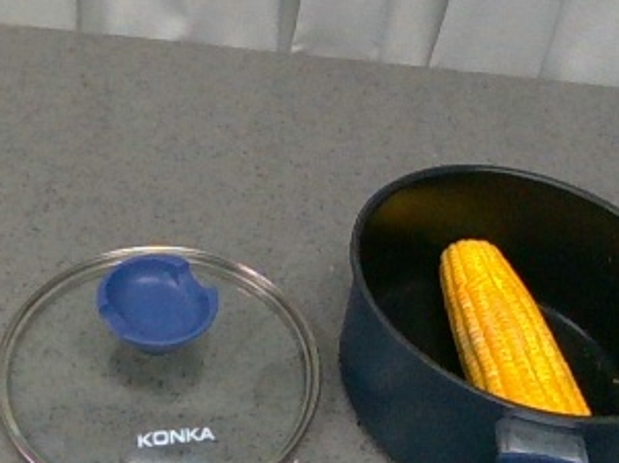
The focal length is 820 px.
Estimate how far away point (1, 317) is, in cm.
45.6
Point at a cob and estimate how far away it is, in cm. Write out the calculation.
Position in the image: (511, 354)
Edges: (462, 358), (541, 319)
Size in pixels = sqrt((541 - 462)**2 + (358 - 319)**2) = 88 px
Actual size ~ 4.3 cm
Depth = focal length * actual size / size in pixels = 820 * 4.3 / 88 = 40.1 cm
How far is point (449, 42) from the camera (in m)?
0.719
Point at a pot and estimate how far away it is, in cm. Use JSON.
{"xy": [506, 457], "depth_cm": 31.5}
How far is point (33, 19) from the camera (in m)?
0.743
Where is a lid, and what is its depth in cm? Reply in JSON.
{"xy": [159, 371], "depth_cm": 42.8}
